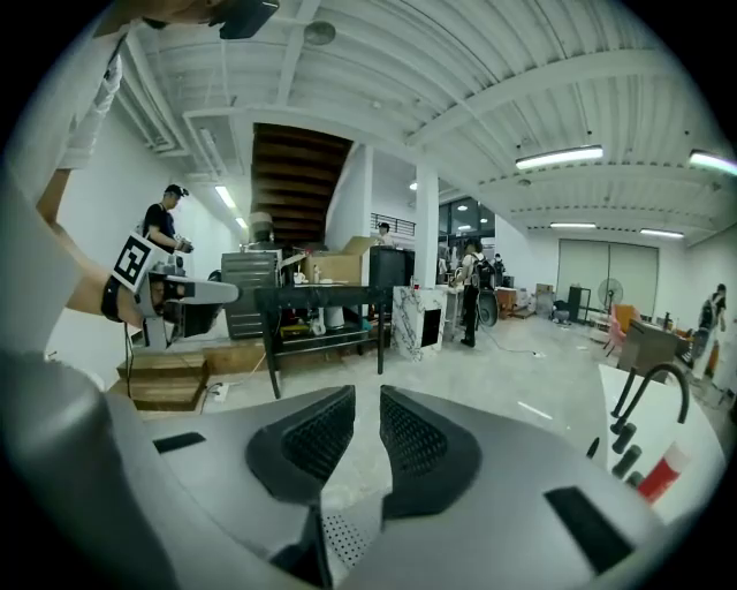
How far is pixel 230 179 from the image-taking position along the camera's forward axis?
7.337ft

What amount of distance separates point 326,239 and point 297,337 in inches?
96.34

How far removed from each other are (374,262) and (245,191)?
3126 mm

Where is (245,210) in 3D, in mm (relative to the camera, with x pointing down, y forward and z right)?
(-2177, 3372, -2998)

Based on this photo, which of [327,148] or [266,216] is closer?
[327,148]

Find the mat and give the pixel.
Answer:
(342, 539)

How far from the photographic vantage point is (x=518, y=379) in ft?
4.85

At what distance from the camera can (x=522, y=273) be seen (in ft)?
16.34

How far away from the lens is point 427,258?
93.23 inches

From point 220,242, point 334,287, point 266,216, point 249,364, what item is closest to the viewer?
point 334,287

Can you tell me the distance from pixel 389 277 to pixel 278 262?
1473mm

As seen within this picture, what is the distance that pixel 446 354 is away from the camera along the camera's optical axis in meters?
2.17

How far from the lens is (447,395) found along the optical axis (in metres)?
1.35

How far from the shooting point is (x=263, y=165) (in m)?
1.82

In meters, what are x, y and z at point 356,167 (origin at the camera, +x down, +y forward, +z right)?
(-1.897, 2.116, -0.203)

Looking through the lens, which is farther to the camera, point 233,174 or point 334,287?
point 233,174

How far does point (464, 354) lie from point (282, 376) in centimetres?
224.5

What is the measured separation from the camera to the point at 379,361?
1.65m
